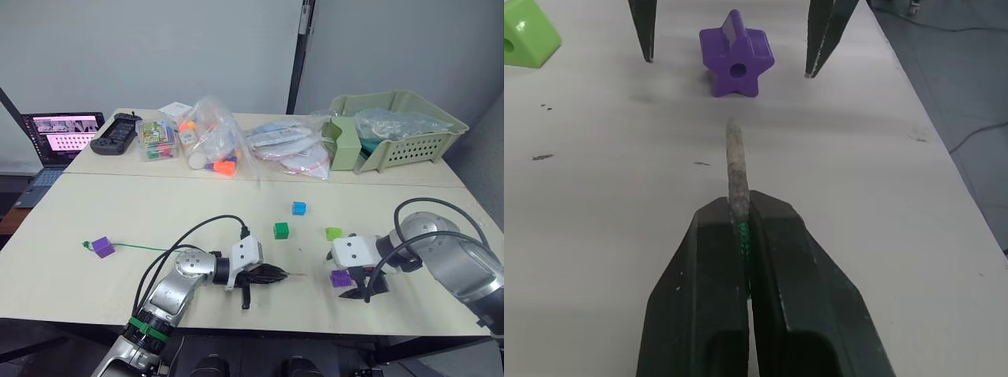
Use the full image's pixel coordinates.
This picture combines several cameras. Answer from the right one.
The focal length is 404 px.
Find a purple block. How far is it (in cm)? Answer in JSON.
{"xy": [735, 54], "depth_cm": 17.8}
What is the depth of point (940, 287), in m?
0.120
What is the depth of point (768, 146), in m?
0.167
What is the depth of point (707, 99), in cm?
19.0
